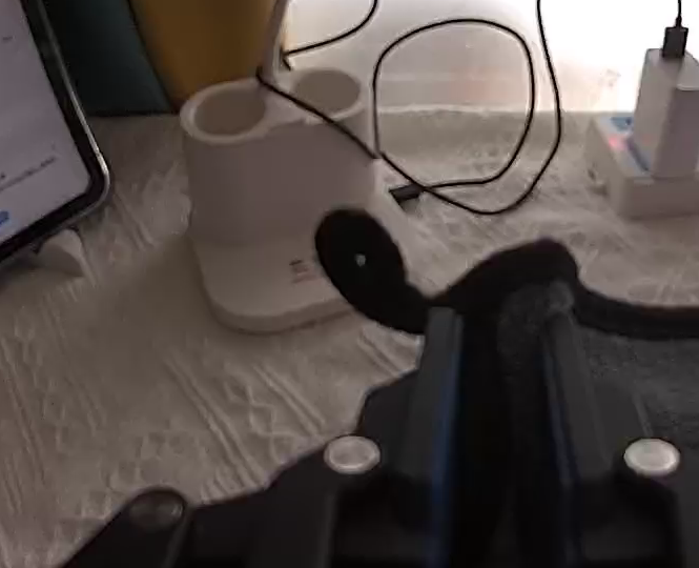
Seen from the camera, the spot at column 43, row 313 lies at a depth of 0.29 m.
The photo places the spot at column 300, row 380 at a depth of 0.26 m.
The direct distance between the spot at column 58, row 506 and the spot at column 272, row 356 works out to 0.11 m.
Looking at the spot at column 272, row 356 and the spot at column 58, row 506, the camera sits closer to the spot at column 58, row 506.
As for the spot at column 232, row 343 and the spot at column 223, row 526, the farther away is the spot at column 232, row 343.
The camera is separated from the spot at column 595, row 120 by 0.34 m.
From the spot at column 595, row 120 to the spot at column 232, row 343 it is 0.24 m.
